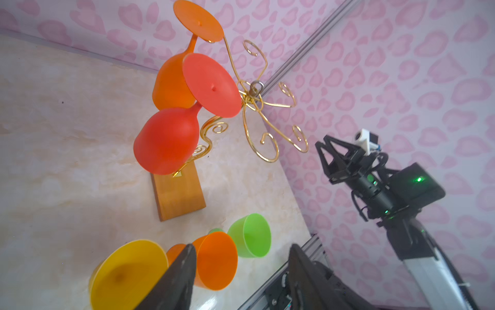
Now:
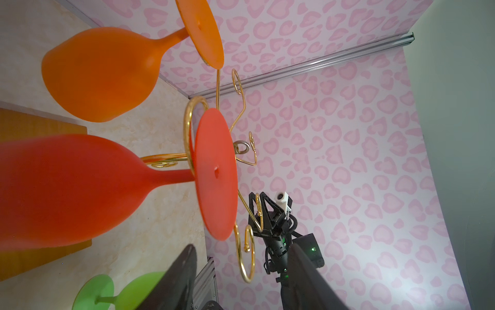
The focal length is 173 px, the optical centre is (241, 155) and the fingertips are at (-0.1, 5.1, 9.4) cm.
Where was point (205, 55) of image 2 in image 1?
[205, 37]
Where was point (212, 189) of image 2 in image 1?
[211, 98]
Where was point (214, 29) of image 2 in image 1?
[211, 19]
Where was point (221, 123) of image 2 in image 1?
[208, 61]
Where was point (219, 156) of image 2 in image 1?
[213, 79]
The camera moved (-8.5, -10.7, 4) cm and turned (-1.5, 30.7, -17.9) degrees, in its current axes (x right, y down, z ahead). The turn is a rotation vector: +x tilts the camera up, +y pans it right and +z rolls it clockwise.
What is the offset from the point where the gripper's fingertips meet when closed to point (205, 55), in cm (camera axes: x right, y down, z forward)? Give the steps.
In image 1: (205, 37)
Lens distortion: small
Corrected for the turn = (205, 37) rotated by (1.5, -30.7, 17.9) degrees = (140, -23)
Parallax in y = -23 - 55 = -78 px
Pixels from centre = -23 - 155 = -178 px
Depth = (focal length * move down - pixels from centre * move ahead) / parallax = (173 * (-10.7) - (-178) * 4) / (-78) = (-1851.1 - (-712)) / (-78) = -1139.1 / (-78) = 14.6 cm
Right of the camera: about -3.0 cm
Down from the camera: about -7.8 cm
Offset = (right, down, depth) - fingertips = (-3.0, -7.8, 14.6) - (-0.1, 5.1, 9.4) = (-2.9, -12.9, 5.2) cm
Would the fingertips close on that exact spot? no
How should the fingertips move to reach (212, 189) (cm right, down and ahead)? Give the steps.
In image 1: (211, 98)
Lens distortion: small
Corrected for the turn = (211, 98) rotated by (1.5, -30.7, 17.9) degrees = (123, 53)
Parallax in y = 53 - 189 = -136 px
Pixels from centre = 53 - 155 = -102 px
Depth = (focal length * move down - pixels from centre * move ahead) / parallax = (173 * (-10.7) - (-102) * 4) / (-136) = (-1851.1 - (-408)) / (-136) = -1443.1 / (-136) = 10.6 cm
Right of the camera = (x - centre x) * depth / focal length = (212 - 241) * 10.6 / 173 = -1.8 cm
Down from the camera = (y - centre y) * depth / focal length = (189 - 155) * 10.6 / 173 = 2.1 cm
Offset = (right, down, depth) - fingertips = (-1.8, 2.1, 10.6) - (-0.1, 5.1, 9.4) = (-1.7, -3.0, 1.2) cm
Would the fingertips close on that exact spot? no
